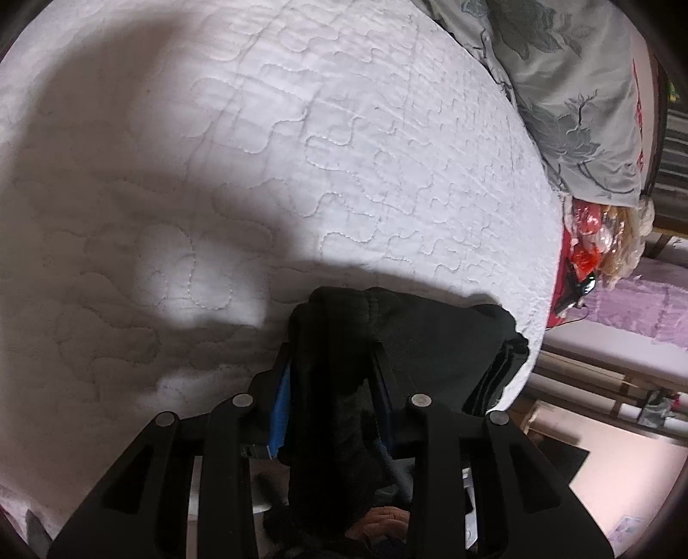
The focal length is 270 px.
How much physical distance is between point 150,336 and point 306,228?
79 millimetres

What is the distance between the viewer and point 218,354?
0.100 m

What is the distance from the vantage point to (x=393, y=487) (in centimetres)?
9.4

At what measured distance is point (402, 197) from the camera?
0.449 feet

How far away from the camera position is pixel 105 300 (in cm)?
6.8

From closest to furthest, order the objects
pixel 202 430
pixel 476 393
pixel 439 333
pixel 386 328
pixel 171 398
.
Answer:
1. pixel 202 430
2. pixel 171 398
3. pixel 386 328
4. pixel 439 333
5. pixel 476 393

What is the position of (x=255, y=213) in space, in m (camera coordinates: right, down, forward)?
(-0.030, -0.027, 0.099)

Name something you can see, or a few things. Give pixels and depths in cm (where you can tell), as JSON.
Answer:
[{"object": "grey floral pillow", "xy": [572, 99]}, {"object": "black pants", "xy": [434, 340], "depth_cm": 15.7}, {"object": "white quilted bed", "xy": [301, 151], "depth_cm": 10.0}]

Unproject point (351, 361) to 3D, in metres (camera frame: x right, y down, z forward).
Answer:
(0.008, 0.033, 0.106)

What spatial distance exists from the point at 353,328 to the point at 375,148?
0.289ft

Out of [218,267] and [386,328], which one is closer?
[218,267]

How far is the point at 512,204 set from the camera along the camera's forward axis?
0.783 ft

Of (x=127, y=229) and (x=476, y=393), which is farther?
(x=476, y=393)

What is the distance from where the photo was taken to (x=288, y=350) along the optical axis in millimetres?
106

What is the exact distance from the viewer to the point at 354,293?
0.401ft

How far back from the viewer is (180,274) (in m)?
0.085

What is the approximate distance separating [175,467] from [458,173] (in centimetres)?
21.8

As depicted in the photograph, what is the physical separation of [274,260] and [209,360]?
5.0 cm
